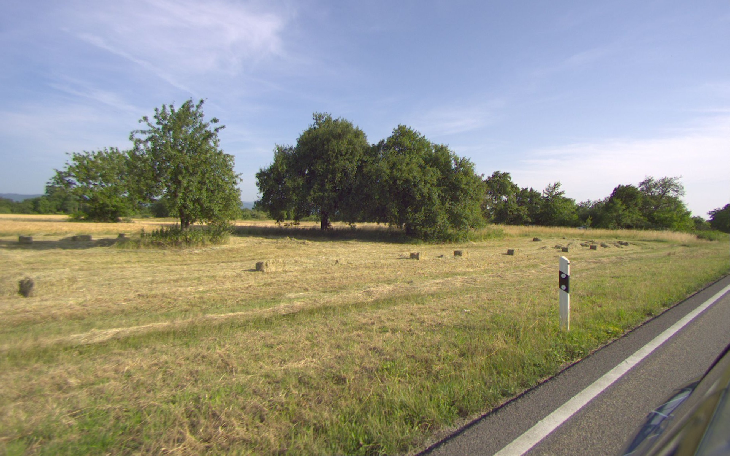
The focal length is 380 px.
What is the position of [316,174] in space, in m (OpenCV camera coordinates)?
(-4.07, -4.40, 35.22)

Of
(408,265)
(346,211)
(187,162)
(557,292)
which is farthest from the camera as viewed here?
(346,211)

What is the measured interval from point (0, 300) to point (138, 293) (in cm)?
248

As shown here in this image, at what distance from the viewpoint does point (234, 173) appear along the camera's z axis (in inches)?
817

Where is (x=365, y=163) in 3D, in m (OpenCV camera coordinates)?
(0.45, -5.26, 34.57)

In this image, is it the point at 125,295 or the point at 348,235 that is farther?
the point at 348,235

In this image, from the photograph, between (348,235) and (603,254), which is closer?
(603,254)

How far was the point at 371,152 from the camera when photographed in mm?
34763

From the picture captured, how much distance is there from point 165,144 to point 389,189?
69.8 feet

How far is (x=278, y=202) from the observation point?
36337 mm

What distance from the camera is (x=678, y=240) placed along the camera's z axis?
3963 centimetres

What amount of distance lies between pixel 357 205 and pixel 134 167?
18.3 metres

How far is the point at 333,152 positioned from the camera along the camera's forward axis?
33159mm

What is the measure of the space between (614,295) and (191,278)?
10.7 m

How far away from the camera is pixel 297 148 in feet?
127

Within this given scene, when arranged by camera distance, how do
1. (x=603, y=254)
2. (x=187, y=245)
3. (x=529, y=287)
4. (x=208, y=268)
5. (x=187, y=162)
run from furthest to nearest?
(x=603, y=254), (x=187, y=245), (x=187, y=162), (x=208, y=268), (x=529, y=287)

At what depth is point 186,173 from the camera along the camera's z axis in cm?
1983

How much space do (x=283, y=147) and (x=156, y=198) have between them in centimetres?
2142

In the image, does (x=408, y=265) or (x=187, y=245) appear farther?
(x=187, y=245)

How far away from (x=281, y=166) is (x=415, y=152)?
40.2ft

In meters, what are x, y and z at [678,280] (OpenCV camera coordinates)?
(8.79, 1.52, 10.41)

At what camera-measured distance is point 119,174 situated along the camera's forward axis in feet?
57.8

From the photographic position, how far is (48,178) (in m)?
51.3
